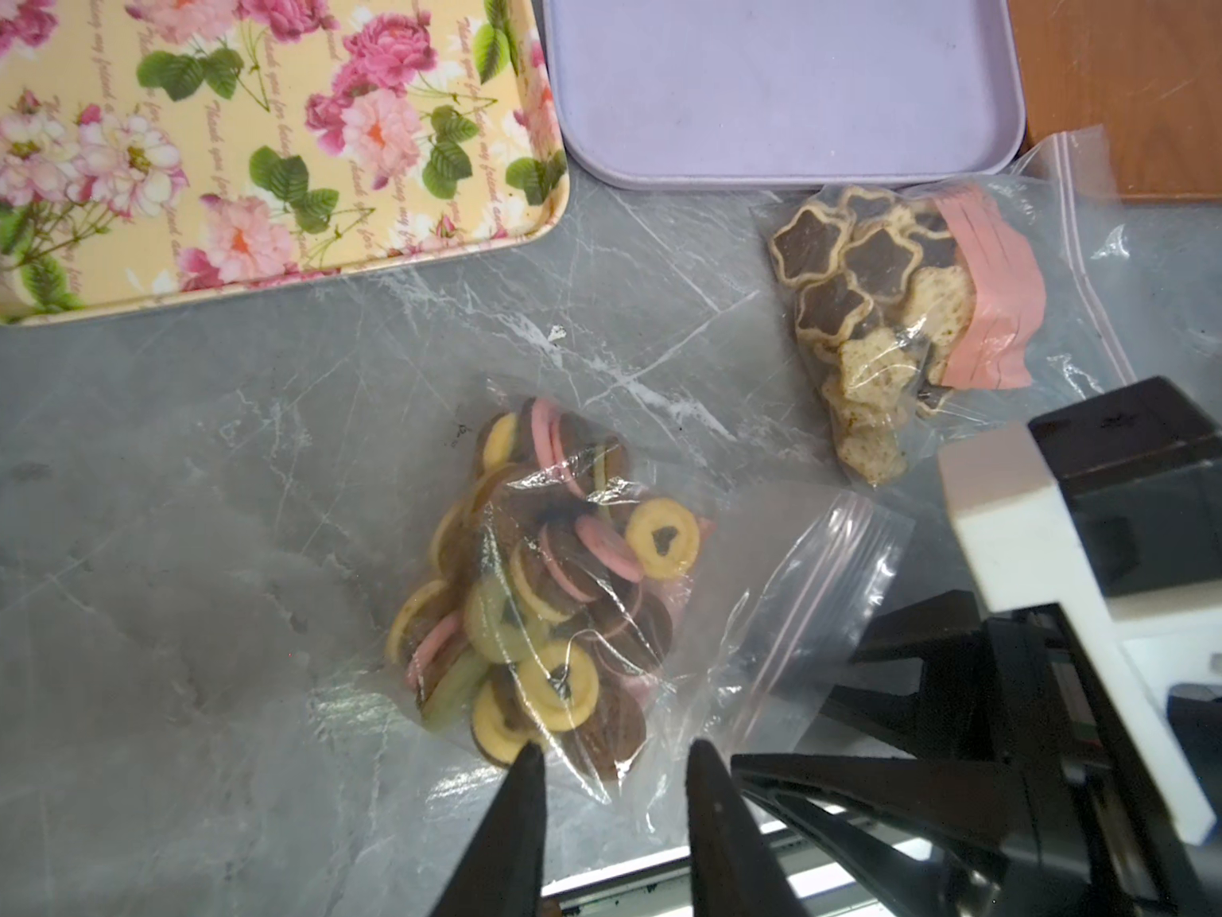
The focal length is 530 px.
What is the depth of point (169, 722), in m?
0.183
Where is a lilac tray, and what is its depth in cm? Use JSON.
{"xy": [708, 94], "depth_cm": 23.7}
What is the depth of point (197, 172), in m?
0.199
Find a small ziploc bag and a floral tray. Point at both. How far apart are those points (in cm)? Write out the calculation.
Small ziploc bag: at (549, 644), depth ≈ 17.1 cm
Floral tray: at (168, 150), depth ≈ 19.7 cm
Difference across the image ≈ 21.8 cm
Depth difference = 19.7 - 17.1 = 2.6 cm
Distance = √(difference across the image² + depth difference²) = √(21.8² + 2.6²) = 22.0 cm
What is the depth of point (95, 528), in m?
0.185
